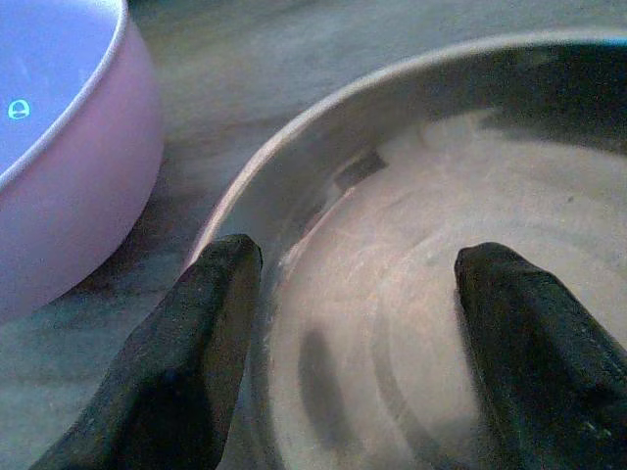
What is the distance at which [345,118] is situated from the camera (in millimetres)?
126

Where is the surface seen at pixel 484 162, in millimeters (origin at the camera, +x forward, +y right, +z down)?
(121, 52, -21)

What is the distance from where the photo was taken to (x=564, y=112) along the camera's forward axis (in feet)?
0.373

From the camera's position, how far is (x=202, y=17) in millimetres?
226

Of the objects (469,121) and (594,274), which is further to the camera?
(469,121)

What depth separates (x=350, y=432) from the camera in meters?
0.096

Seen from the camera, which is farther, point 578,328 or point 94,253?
point 94,253

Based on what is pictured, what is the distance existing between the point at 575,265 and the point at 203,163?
133mm

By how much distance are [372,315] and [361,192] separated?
4.1cm

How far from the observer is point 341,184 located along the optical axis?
0.130m

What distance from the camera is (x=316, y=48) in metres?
0.183

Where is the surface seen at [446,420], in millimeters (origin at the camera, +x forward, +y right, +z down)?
(91, 30, 44)

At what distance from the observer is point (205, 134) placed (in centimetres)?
17.3

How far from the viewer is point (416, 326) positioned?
10.5cm

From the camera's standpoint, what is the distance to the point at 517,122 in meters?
0.119

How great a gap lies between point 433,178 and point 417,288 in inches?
1.44

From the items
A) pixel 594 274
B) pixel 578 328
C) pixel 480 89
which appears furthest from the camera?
pixel 480 89

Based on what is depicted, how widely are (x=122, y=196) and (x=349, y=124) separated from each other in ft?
0.233

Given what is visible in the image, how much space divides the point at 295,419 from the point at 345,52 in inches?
5.87

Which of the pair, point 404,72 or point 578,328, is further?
point 404,72

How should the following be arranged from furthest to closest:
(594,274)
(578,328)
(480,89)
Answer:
(480,89) > (594,274) > (578,328)

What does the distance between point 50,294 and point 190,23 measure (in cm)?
17.8

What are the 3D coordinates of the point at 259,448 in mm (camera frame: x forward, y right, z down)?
(96, -13, 53)
